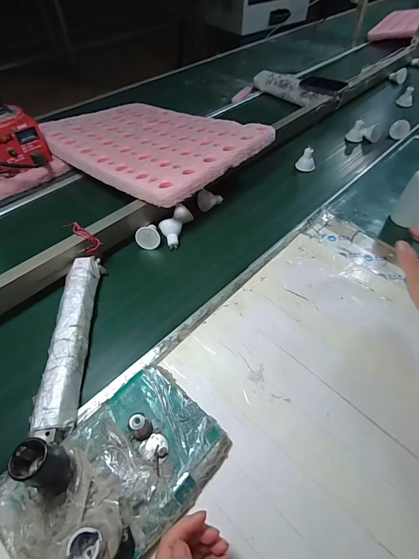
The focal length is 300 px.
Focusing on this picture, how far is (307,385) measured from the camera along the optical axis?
0.44 m

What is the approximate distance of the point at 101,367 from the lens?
46.7cm

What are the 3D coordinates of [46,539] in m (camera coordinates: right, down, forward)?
(-0.162, 0.259, 0.301)

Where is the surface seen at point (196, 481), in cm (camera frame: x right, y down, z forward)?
(-1.5, 23.8, 35.6)

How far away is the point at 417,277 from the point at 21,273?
603 mm

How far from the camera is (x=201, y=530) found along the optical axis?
0.29 m

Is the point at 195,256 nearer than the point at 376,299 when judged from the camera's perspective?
No

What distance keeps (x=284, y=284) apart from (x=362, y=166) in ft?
1.58

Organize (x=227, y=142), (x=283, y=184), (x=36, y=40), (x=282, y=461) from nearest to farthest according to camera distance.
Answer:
(x=282, y=461) < (x=227, y=142) < (x=283, y=184) < (x=36, y=40)

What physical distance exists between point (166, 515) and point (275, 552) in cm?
12.4

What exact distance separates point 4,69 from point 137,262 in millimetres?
2127

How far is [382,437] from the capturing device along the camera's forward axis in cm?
39.1

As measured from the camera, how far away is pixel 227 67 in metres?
1.29

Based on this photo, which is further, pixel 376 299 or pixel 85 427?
pixel 376 299

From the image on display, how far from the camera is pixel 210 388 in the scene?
43.7 centimetres

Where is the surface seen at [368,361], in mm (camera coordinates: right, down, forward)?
(243, 126, 463)

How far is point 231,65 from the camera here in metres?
1.32

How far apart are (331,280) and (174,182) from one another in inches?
13.56

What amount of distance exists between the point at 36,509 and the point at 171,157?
0.62 meters

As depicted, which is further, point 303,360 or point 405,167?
point 405,167

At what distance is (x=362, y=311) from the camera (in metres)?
0.52

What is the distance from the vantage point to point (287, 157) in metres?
0.83

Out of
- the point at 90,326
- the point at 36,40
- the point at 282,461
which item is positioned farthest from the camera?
the point at 36,40
